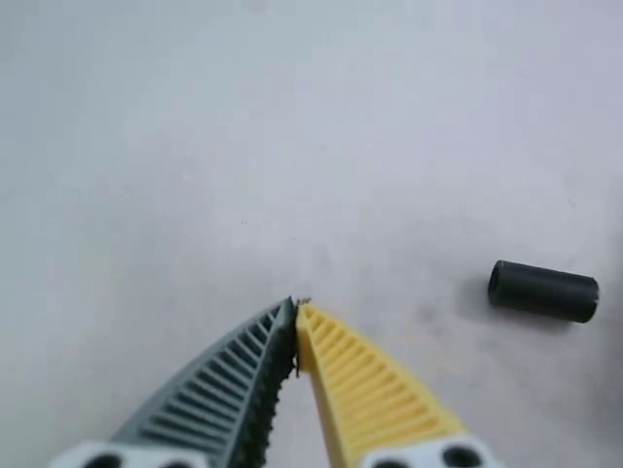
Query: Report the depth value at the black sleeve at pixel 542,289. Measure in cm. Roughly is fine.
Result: 16 cm.
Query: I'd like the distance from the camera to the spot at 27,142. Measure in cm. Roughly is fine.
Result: 23 cm.
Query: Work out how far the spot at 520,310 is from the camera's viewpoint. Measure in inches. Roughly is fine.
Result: 7 in.
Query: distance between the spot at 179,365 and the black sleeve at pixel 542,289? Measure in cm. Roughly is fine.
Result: 14 cm.
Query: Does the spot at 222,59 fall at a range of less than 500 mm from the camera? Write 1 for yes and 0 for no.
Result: 1
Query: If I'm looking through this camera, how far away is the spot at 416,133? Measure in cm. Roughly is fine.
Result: 23 cm.
